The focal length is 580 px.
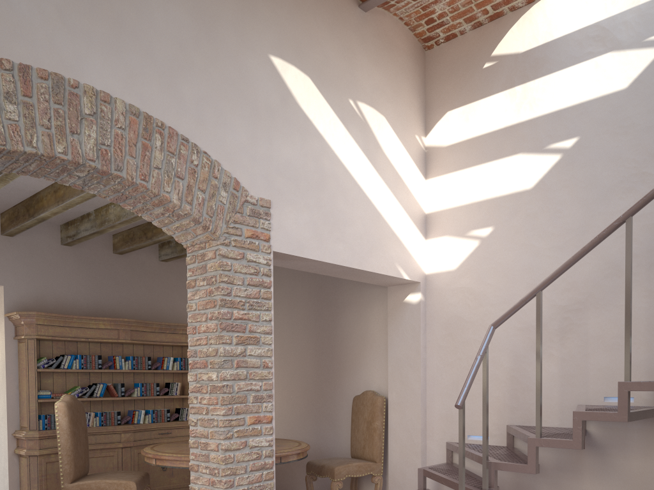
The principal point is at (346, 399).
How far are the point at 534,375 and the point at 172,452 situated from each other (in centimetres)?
308

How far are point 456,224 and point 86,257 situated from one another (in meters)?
3.74

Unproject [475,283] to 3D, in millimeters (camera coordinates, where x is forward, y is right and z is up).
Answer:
(5074, 1130, 1017)

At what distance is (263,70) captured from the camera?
3932mm

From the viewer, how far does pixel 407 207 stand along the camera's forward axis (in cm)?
518

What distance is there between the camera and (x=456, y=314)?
5211mm

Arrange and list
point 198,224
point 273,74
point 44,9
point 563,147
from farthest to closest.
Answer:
point 563,147
point 273,74
point 198,224
point 44,9

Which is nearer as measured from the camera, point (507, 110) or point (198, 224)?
point (198, 224)

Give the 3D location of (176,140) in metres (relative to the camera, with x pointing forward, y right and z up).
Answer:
(3.43, -1.01, 1.54)

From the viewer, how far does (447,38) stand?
203 inches

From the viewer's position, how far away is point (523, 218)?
15.6 feet

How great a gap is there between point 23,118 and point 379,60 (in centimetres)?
312

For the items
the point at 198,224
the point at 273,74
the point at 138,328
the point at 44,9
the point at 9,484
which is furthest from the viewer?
the point at 138,328

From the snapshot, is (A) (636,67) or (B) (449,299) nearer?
(A) (636,67)

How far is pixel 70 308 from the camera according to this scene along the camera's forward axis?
5844 mm

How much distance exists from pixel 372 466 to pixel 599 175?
10.2ft

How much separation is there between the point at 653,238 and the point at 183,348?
16.0 feet

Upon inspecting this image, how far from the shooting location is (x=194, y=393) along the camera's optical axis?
393cm

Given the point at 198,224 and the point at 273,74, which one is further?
the point at 273,74

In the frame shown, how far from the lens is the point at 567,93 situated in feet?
14.7

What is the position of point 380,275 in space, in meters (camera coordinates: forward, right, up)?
(5.02, 0.29, 1.07)

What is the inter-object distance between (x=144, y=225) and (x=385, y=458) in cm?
332

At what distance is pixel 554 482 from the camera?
4.65 meters
